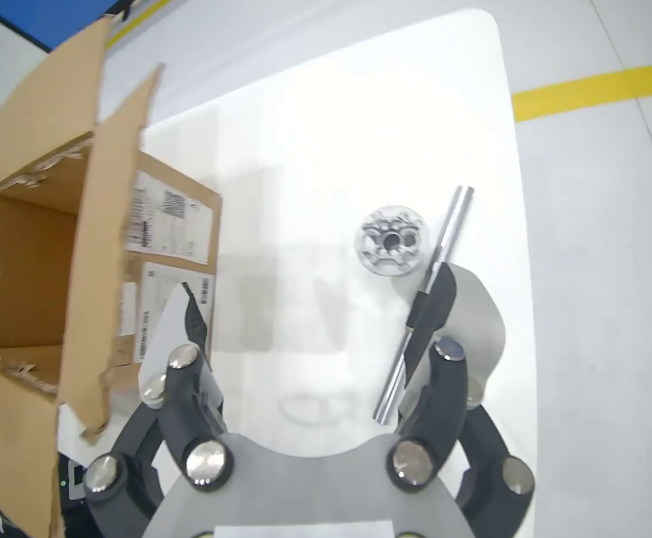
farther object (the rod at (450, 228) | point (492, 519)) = rod at (450, 228)
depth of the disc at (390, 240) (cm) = 23
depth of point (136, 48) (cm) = 170
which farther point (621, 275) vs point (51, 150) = point (621, 275)
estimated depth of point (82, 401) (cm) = 16
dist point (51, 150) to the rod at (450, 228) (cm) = 41
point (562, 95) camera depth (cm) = 74
